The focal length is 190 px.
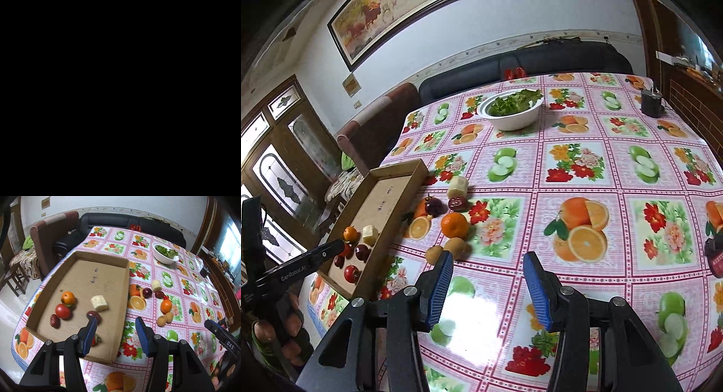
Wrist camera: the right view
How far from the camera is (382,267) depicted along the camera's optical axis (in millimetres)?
259

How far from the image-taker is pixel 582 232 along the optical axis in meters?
0.195

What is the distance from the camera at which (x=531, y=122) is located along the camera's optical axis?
35.4cm

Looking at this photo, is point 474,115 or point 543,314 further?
point 474,115

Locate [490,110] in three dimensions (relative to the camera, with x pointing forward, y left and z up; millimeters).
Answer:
(380, -9, 218)

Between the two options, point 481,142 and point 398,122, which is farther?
point 398,122

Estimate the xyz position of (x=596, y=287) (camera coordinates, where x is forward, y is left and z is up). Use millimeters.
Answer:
(152, -111, -80)

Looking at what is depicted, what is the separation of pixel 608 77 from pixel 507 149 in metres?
0.424

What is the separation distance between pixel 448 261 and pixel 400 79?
7.337ft

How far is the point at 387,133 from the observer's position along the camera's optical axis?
135.0 cm

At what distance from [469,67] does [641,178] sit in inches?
61.67

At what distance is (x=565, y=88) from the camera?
39.1 cm

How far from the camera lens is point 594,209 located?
206mm

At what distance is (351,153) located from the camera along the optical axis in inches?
44.10

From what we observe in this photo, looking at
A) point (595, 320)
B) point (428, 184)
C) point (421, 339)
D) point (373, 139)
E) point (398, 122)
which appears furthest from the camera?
point (398, 122)

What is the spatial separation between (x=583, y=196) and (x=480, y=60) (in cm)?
157.9

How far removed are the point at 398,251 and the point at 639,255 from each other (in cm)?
33.8

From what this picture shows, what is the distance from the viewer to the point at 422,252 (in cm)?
25.6

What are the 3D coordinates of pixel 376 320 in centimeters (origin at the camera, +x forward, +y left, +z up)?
(6.2, 5.0, -5.1)

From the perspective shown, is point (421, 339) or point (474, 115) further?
point (474, 115)

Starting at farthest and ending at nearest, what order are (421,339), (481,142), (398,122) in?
(398,122), (481,142), (421,339)

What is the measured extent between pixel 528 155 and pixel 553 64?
1.249 metres

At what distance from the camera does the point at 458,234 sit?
0.232 m
